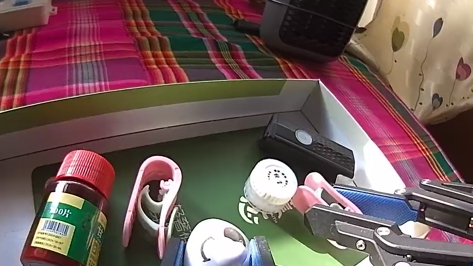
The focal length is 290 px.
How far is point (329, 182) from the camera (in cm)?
18.0
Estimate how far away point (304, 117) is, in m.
0.230
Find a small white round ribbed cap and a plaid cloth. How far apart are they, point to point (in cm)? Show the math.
Small white round ribbed cap: pixel (272, 182), depth ≈ 15.2 cm
Plaid cloth: pixel (194, 39), depth ≈ 26.2 cm
Difference in the image plane ≈ 14.6 cm
Depth difference = 26.2 - 15.2 = 11.0 cm
Distance = sqrt(difference in the image plane^2 + depth difference^2) = sqrt(14.6^2 + 11.0^2) = 18.3 cm
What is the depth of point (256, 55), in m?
0.279
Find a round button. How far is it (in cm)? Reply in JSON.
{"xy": [303, 136], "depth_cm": 17.8}
